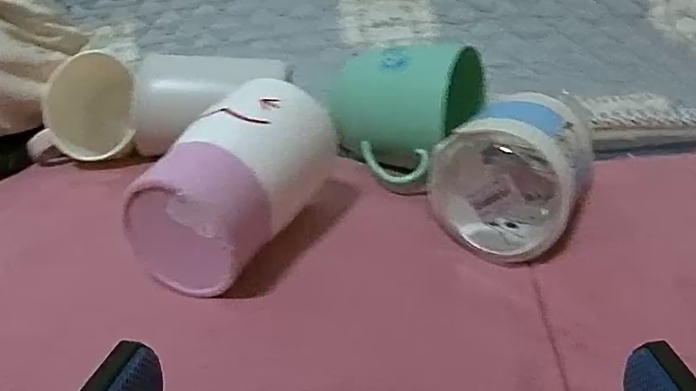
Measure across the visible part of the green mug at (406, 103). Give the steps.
Actual size ~ 8.5 cm
Edges: (398, 45), (416, 166)
Size in the image = sqrt((416 - 398)**2 + (166 - 45)**2) = 122 px
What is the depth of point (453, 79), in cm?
35.7
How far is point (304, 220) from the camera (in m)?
0.322
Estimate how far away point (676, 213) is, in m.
0.316
